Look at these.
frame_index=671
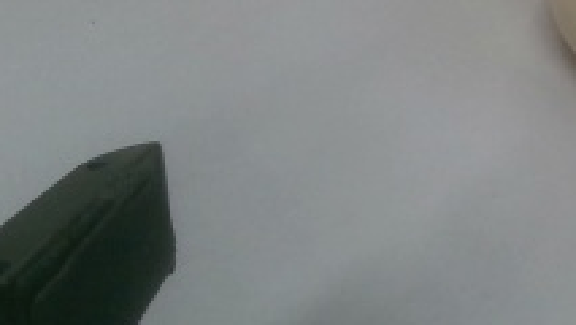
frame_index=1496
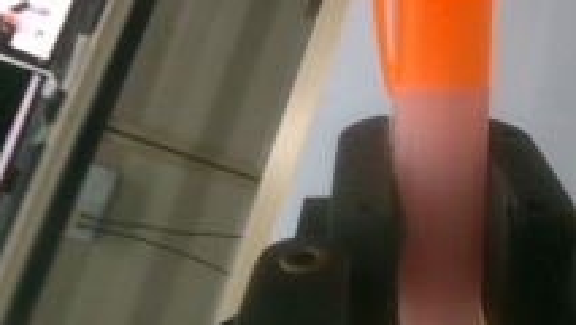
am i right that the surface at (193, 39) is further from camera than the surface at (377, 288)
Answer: yes
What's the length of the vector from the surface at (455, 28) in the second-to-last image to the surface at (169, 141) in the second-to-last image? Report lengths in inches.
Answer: approximately 4.0 inches
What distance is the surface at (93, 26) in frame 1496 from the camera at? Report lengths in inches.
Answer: approximately 67.5 inches
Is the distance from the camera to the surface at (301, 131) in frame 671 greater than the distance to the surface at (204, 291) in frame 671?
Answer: yes
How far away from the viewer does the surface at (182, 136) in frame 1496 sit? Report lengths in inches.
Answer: approximately 61.4 inches
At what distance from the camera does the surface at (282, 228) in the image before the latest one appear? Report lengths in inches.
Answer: approximately 6.1 inches
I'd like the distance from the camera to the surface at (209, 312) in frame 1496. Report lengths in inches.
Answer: approximately 63.8 inches
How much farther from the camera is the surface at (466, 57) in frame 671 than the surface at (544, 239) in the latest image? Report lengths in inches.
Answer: 4.5 inches
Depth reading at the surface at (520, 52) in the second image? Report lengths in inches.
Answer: approximately 11.4 inches
